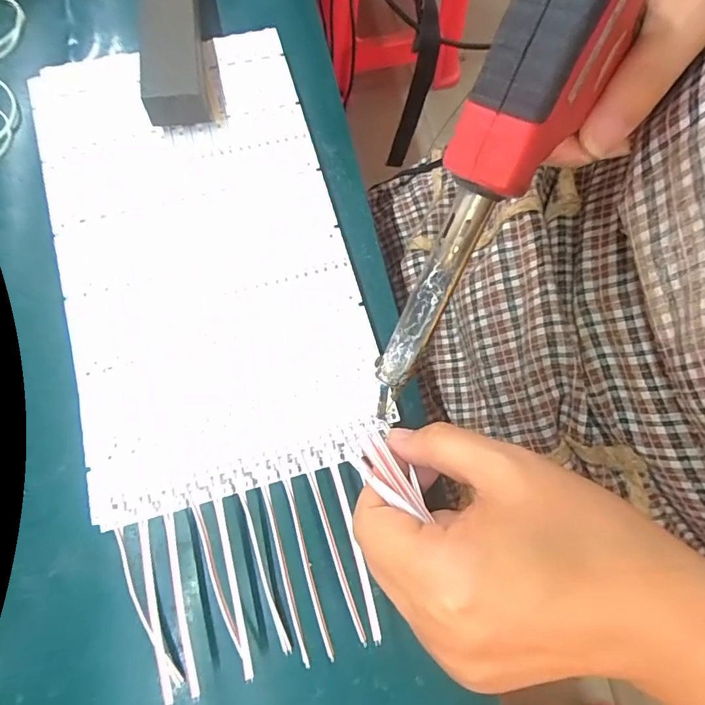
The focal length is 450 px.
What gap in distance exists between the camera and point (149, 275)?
236 millimetres

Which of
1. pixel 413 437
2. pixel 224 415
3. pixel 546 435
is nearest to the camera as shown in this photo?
pixel 413 437

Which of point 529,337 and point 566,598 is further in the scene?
point 529,337

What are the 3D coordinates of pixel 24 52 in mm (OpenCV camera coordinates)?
(-208, -190, 283)

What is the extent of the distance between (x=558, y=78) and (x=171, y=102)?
200mm

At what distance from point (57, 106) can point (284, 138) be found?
0.13 meters

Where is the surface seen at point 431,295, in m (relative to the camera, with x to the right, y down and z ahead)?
(0.031, -0.022, 0.173)

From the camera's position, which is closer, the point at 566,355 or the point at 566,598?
the point at 566,598

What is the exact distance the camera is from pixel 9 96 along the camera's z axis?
0.891ft

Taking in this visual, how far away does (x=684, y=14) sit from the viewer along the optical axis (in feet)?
0.52

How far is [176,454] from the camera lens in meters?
0.21

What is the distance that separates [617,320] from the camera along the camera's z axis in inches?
8.73

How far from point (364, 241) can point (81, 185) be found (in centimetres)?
16.0

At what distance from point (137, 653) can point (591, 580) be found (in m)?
0.19

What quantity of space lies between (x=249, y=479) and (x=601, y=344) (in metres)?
0.19

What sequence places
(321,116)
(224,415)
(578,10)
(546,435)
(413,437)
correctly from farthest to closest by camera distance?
(321,116), (546,435), (224,415), (413,437), (578,10)

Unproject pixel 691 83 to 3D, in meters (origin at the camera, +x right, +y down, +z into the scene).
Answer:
(0.130, -0.103, 0.170)

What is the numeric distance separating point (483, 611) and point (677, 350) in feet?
0.41

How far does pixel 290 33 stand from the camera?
0.29 metres

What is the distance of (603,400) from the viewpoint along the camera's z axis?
232mm

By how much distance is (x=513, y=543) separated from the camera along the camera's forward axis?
14.4 centimetres

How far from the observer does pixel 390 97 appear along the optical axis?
112.6cm

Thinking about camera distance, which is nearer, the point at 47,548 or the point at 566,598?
the point at 566,598
